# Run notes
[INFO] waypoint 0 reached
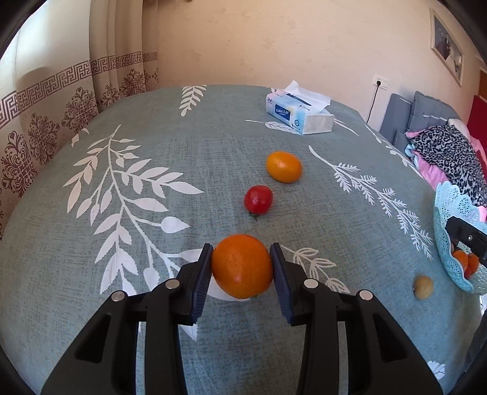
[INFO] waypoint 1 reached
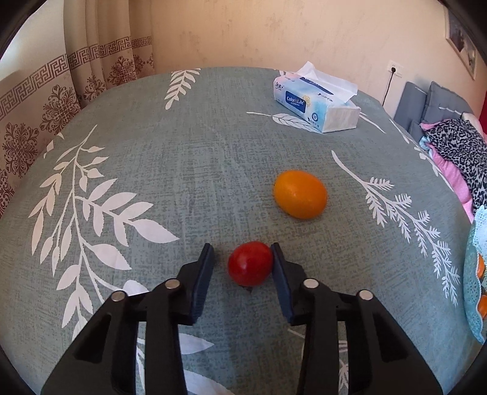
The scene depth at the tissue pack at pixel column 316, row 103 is 8.4in.
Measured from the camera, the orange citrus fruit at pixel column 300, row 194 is 5.2in away.
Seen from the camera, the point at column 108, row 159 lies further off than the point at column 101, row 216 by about 1.7in.
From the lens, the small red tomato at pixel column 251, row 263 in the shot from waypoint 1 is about 4.0in away.
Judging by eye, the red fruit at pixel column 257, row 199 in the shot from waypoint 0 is 6.8in from the camera.
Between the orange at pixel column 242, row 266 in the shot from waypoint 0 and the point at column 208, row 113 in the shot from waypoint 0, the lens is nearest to the orange at pixel column 242, row 266 in the shot from waypoint 0.
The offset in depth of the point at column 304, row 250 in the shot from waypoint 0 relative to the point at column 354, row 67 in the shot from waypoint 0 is -27.7in.
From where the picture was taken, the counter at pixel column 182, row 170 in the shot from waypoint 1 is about 6.9in away.
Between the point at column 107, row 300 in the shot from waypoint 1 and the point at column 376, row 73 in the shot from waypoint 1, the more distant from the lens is the point at column 376, row 73 in the shot from waypoint 1.
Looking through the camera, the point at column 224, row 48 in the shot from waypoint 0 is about 30.7in away.
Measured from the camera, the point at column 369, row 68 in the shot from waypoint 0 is 33.5in away.
